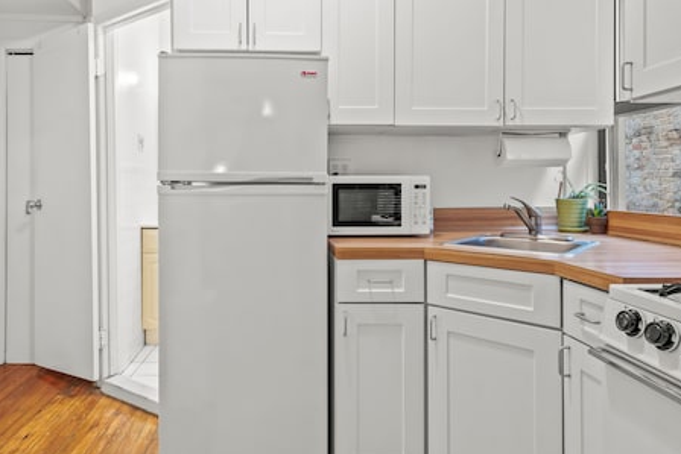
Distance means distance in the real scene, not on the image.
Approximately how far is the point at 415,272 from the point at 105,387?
77.7 inches

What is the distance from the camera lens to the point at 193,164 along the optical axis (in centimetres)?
202

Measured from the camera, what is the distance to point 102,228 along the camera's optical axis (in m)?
3.08

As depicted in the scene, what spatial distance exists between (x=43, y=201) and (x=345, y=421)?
2282mm

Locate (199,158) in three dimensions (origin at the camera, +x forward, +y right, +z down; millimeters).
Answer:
(2019, -503, -245)

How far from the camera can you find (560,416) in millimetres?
1766

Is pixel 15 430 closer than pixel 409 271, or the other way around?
pixel 409 271

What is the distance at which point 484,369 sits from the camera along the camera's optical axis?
1.94 metres

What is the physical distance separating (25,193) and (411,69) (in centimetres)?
241

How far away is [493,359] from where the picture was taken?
191 cm

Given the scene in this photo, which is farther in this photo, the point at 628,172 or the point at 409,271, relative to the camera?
the point at 628,172

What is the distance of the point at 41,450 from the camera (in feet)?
7.86

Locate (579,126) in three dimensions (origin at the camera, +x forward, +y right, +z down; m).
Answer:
(2.56, 1.02, -0.43)

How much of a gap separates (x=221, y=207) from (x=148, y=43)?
92.2 inches

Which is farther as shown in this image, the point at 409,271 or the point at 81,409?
the point at 81,409

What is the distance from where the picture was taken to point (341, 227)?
243cm

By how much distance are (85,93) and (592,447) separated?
2817 millimetres

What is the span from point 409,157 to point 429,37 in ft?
1.96

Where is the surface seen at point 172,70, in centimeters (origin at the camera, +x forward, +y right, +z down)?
(199, -60, -56)

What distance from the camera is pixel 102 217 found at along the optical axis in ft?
10.1

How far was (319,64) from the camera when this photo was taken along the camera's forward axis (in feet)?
6.82
